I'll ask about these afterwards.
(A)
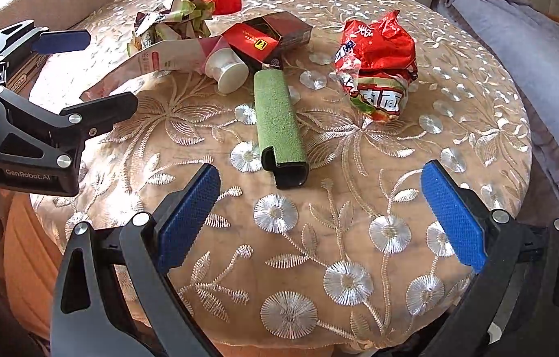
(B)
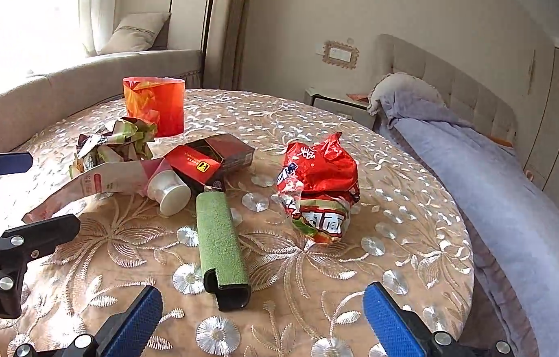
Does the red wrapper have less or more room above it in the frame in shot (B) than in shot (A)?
More.
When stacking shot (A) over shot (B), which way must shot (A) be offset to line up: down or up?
Down.
